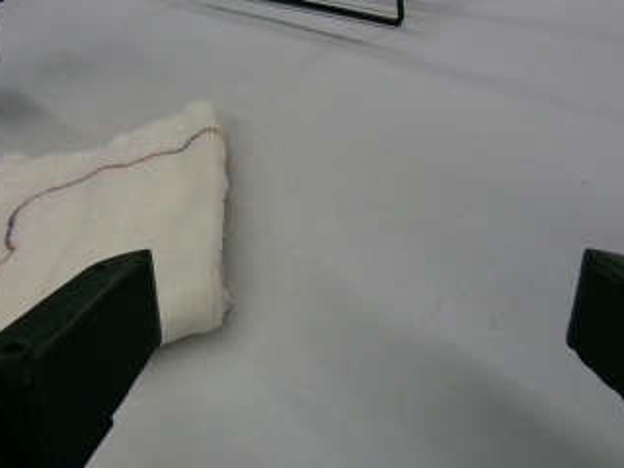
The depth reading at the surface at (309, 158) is 8.3 inches.
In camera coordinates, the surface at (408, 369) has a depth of 5.4 inches.
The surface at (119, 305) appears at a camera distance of 3.0 inches.
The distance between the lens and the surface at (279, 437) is 5.2 inches.
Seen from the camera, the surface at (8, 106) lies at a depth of 12.8 inches.
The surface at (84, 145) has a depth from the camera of 10.4 inches.
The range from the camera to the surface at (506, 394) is 4.9 inches.
